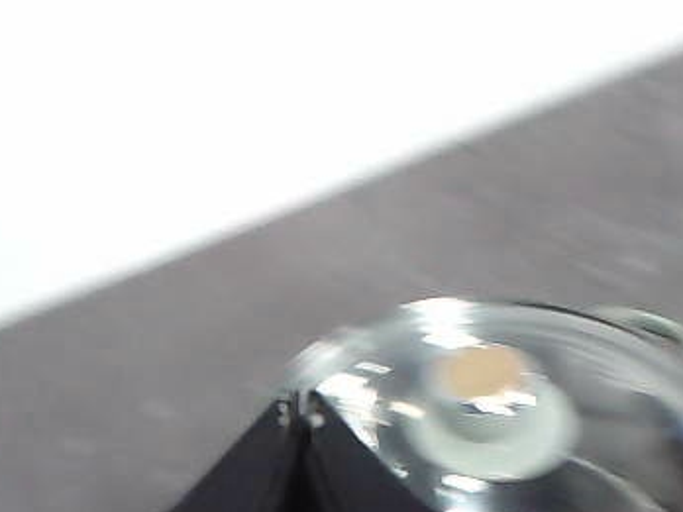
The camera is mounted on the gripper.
I want the one farther from the camera, the point at (678, 63) or the point at (630, 163).
A) the point at (678, 63) B) the point at (630, 163)
-> A)
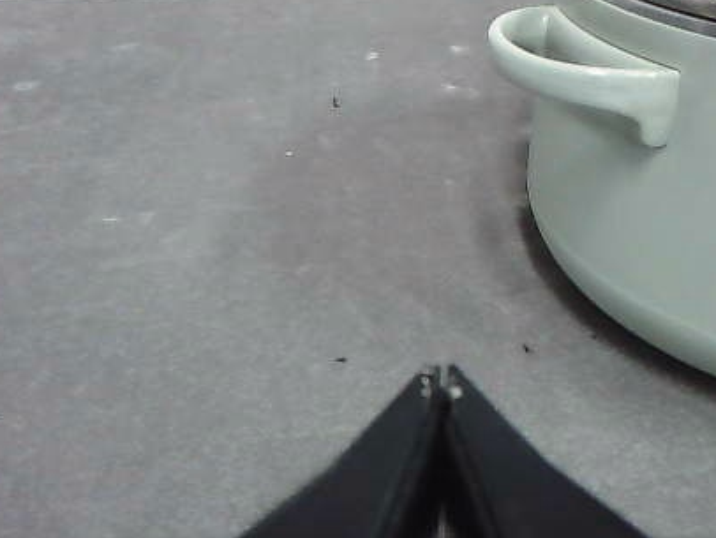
I want the one farther from the camera, the point at (706, 2) or the point at (43, 307).
A) the point at (43, 307) B) the point at (706, 2)
-> A)
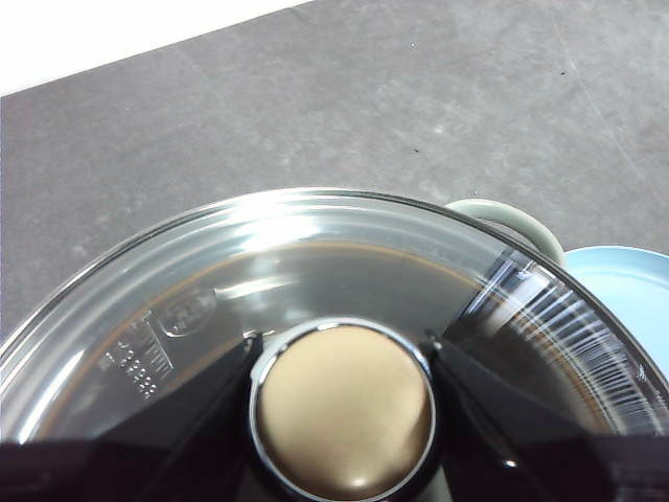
I want the one farther from the camera, the point at (214, 289) or the point at (106, 188).
A) the point at (214, 289) B) the point at (106, 188)
-> B)
